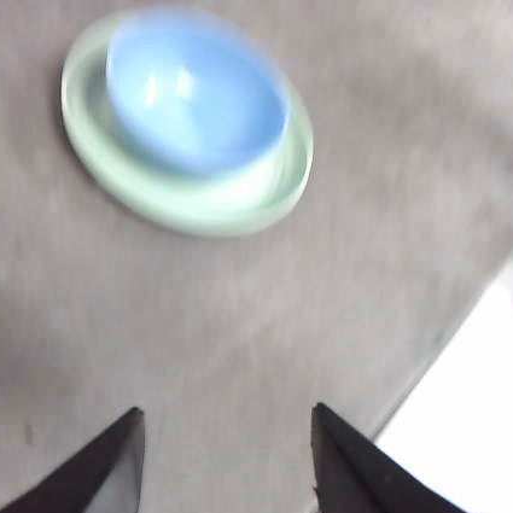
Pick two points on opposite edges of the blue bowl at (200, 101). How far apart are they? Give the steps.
Actual span ~ 13.5 cm
Opposite edges: (124, 24), (257, 157)
Apparent span = sqrt((257 - 124)**2 + (157 - 24)**2) = 188 px
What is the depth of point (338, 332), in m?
0.419
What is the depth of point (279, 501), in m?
0.349
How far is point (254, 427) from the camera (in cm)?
36.2
